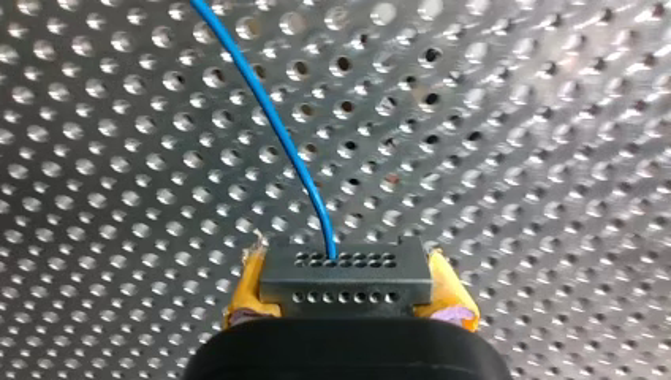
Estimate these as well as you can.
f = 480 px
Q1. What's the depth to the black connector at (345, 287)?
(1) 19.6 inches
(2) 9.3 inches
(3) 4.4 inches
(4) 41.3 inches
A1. 3

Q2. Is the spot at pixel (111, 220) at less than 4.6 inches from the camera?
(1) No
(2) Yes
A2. 1

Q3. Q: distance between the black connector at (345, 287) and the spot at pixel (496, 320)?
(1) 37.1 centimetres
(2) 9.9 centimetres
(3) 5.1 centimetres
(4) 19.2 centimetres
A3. 4

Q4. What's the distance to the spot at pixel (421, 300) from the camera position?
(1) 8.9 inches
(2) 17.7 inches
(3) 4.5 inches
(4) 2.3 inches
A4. 3

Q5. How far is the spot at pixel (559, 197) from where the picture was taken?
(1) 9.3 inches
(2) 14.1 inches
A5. 1

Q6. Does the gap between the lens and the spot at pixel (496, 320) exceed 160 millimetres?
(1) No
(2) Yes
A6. 2

